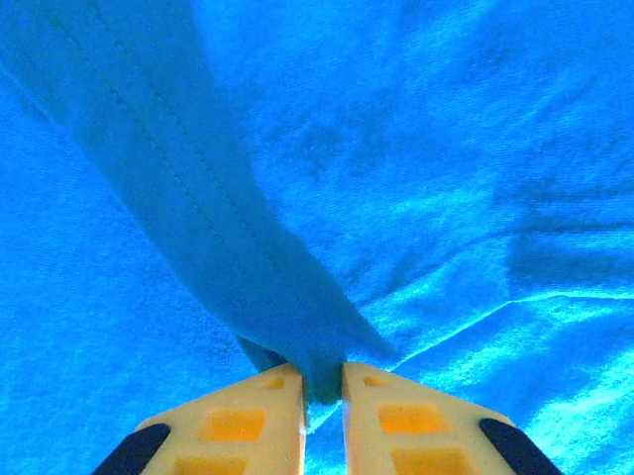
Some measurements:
Estimate the camera's range to point column 575, row 47. I need it in cm. A rough figure will do.

8

Estimate depth: point column 598, row 35. I need it in cm. A rough figure will do.

8

Find the distance between point column 248, row 287 and the camera. I need it in cm. A rough figure will do.

9

Can you tell me whether point column 481, row 307 or point column 30, row 89 is closer to the camera?

point column 30, row 89

Looking at this photo, what's the depth of point column 473, row 134? I need it in cm. A rough figure will do.

9

Tell me the distance from the viewpoint to point column 415, row 425. I need it in cm. A rough figure will do.

7

